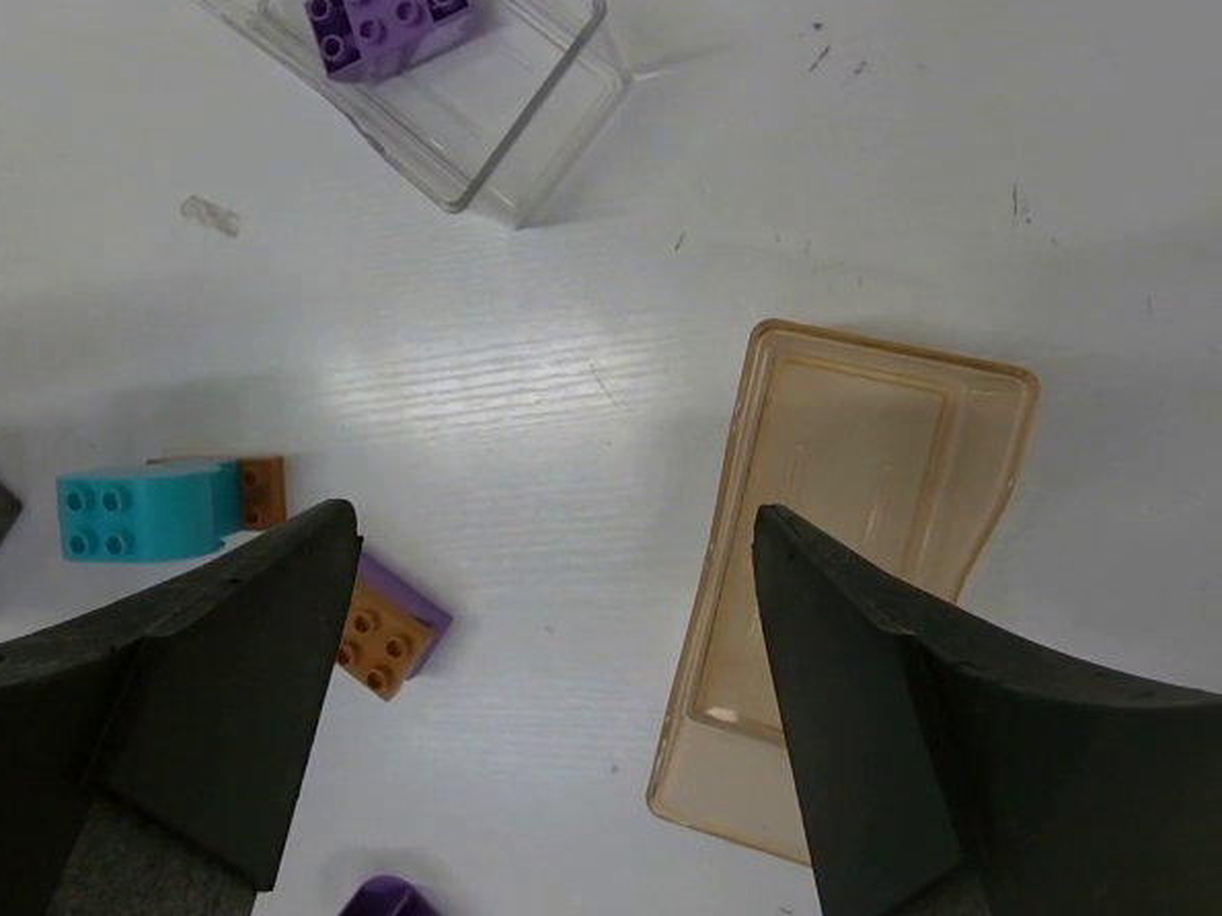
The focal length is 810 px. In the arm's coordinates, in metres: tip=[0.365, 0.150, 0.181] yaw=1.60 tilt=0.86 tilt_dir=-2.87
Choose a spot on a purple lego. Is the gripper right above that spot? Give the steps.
Purple lego: pixel (397, 13)
Spot straight below the gripper: (684, 448)
Offset right in the picture ≈ -0.104 m
Offset up in the picture ≈ 0.162 m
Picture right, in the arm's axes = (cos(yaw), sin(yaw)) = (cos(1.60), sin(1.60)) = (-0.029, 1.000)
Picture up, in the arm's axes = (-sin(yaw), cos(yaw)) = (-1.000, -0.029)
Move = offset right × picture right + offset up × picture up = -0.104 × (-0.029, 1.000) + 0.162 × (-1.000, -0.029) = (-0.159, -0.109) m
Goal = tip + move = (0.365, 0.150) + (-0.159, -0.109) = (0.206, 0.041) m
Distance to move = √((-0.159)² + (-0.109)²) = 0.193 m
Lined up (within 0.02 m)? 0.193 ≥ 0.02, so no
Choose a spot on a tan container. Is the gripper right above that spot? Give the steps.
Tan container: pixel (890, 442)
Spot straight below the gripper: (684, 448)
Offset right in the picture ≈ 0.074 m
Offset up in the picture ≈ 0.005 m
Picture right, in the arm's axes = (cos(yaw), sin(yaw)) = (cos(1.60), sin(1.60)) = (-0.029, 1.000)
Picture up, in the arm's axes = (-sin(yaw), cos(yaw)) = (-1.000, -0.029)
Move = offset right × picture right + offset up × picture up = 0.074 × (-0.029, 1.000) + 0.005 × (-1.000, -0.029) = (-0.007, 0.074) m
Goal = tip + move = (0.365, 0.150) + (-0.007, 0.074) = (0.358, 0.224) m
Distance to move = √((-0.007)² + 0.074²) = 0.074 m
Lined up (within 0.02 m)? 0.074 ≥ 0.02, so no
